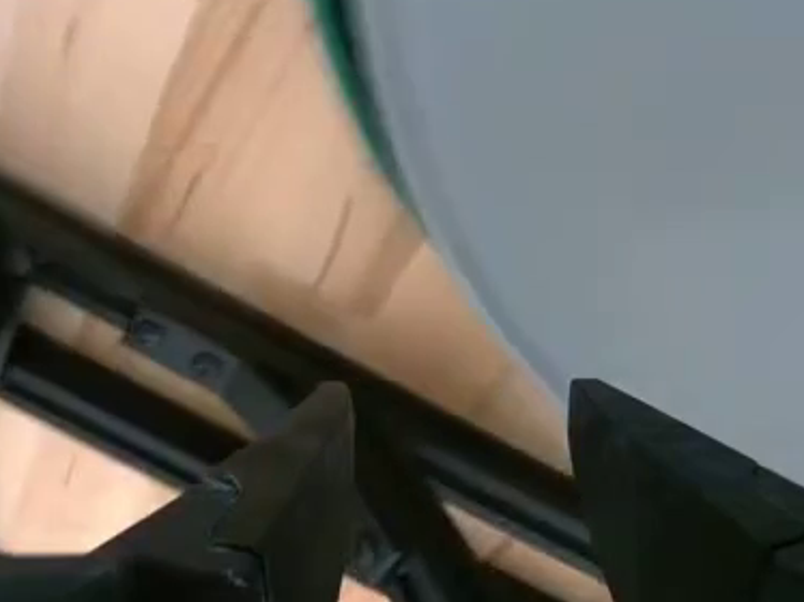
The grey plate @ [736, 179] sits 182mm from the camera.
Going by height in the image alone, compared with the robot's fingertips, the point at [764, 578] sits lower.
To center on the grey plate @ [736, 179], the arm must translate right.
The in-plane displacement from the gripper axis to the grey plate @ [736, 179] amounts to 79mm to the right and 21mm up.
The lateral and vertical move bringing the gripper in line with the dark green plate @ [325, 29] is 29mm to the left and 58mm up.
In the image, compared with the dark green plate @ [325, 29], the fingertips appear lower.
